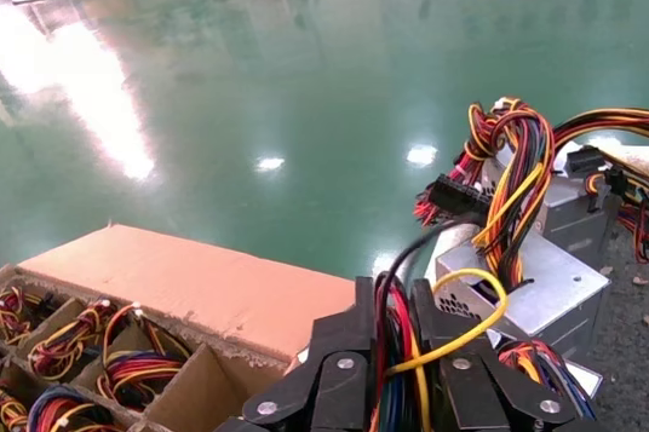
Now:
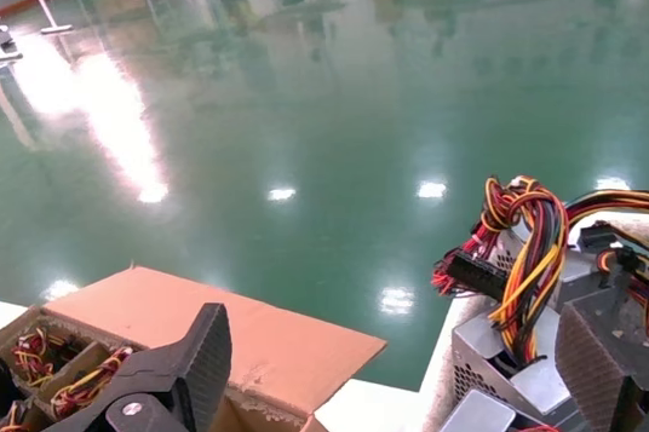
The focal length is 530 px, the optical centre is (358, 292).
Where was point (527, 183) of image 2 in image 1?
[511, 103]
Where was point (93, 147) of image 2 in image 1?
[73, 119]
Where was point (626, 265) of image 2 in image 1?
[615, 187]
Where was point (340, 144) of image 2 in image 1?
[326, 109]
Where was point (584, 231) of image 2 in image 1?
[571, 156]
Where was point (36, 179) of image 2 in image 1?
[17, 155]
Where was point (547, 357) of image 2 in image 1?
[535, 281]
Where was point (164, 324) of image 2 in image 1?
[144, 278]
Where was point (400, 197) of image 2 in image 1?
[388, 160]
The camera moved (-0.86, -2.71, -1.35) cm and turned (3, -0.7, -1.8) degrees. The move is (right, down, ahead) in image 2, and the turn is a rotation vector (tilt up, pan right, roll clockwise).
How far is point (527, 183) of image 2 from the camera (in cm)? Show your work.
Same point in image 1: (511, 103)
Lens distortion: small
With the camera's turn undone = (511, 103) rotated by (-3, 0.7, 1.8) degrees = (521, 138)
Shift in y = 138 - 183 = -45 px
Pixels from centre = 138 - 292 = -154 px
Depth = (focal length · move down - pixels from centre · move ahead) / shift = (530 · (-2.71) - (-154) · (-1.35)) / (-45) = (-1436.3 - 207.9) / (-45) = -1644.2 / (-45) = 36.5 cm
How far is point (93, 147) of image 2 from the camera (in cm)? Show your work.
Same point in image 1: (73, 119)
Lens distortion: small
With the camera's turn undone = (73, 119) rotated by (-3, 0.7, 1.8) degrees = (91, 142)
Shift in y = 142 - 147 = -5 px, too small to triangulate
Estimated depth ≈ 337.3 cm
